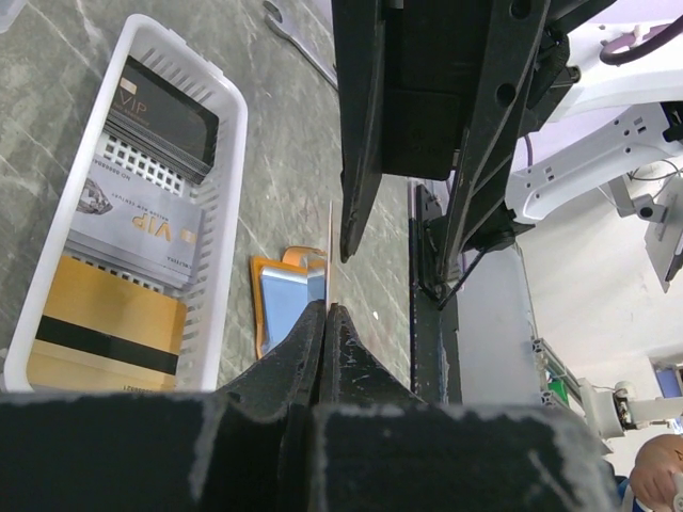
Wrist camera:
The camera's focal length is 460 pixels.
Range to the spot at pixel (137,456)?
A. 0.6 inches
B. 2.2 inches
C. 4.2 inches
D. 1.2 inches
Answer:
D.
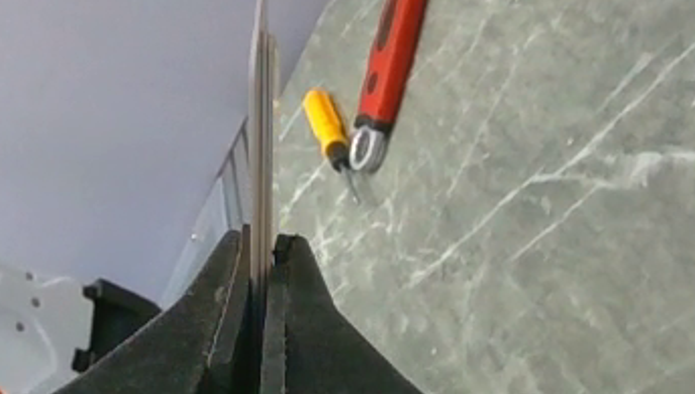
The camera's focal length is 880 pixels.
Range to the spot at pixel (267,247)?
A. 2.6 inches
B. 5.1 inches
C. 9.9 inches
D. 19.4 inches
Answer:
B.
